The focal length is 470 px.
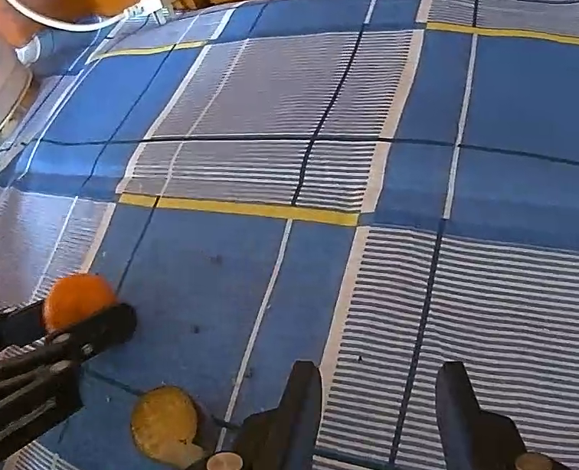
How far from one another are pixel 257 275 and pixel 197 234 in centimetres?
4.9

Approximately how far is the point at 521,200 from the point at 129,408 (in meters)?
0.217

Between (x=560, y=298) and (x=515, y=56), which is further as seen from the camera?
(x=515, y=56)

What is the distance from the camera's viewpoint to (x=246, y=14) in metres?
0.369

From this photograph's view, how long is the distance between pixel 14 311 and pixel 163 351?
86 mm

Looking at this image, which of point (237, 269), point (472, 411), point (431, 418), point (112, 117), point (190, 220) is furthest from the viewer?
point (112, 117)

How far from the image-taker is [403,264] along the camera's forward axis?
0.675ft

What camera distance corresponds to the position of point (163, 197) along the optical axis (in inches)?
11.27

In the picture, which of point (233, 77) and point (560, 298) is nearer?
point (560, 298)

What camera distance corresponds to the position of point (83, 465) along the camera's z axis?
209 millimetres

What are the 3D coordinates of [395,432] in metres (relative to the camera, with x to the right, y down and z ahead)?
(0.039, 0.077, 0.169)

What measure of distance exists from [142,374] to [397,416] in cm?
13.0

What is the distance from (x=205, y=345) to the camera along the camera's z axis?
0.222 meters

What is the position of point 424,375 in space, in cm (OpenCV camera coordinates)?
(5.3, 5.7, 17.7)

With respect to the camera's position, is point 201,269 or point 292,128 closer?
point 201,269

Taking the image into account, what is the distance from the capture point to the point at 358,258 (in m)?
0.216

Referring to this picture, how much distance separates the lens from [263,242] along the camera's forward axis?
241mm

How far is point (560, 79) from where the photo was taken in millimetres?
229

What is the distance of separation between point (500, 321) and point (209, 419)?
0.444ft

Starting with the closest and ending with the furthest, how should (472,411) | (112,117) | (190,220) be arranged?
(472,411) → (190,220) → (112,117)

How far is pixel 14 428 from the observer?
0.137 metres

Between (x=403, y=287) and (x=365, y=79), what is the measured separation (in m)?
0.142

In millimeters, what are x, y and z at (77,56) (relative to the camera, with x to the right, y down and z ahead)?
(-252, -203, 479)
